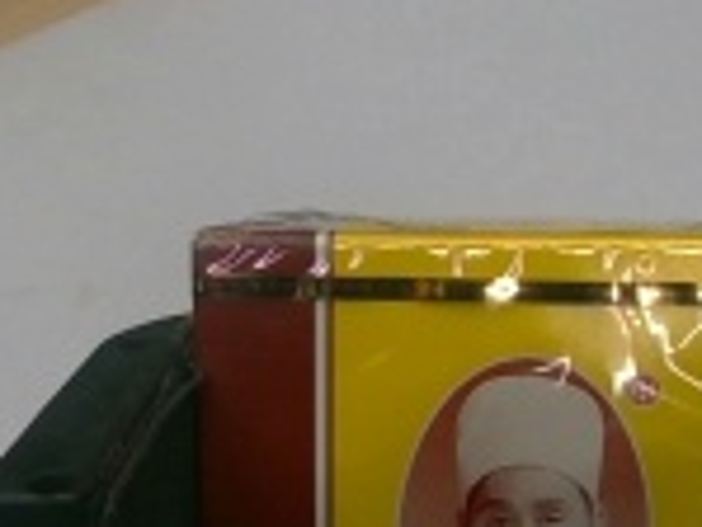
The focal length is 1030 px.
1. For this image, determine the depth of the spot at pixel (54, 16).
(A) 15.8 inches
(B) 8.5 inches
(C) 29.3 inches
A
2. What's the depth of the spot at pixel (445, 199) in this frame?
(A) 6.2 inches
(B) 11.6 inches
B
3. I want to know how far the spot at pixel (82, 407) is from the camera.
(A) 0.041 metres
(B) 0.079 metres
B
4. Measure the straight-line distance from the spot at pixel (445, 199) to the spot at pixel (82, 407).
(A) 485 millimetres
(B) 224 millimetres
B
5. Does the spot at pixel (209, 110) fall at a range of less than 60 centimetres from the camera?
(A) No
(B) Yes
B
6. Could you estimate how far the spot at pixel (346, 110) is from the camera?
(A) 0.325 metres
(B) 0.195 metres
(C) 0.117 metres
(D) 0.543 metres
A
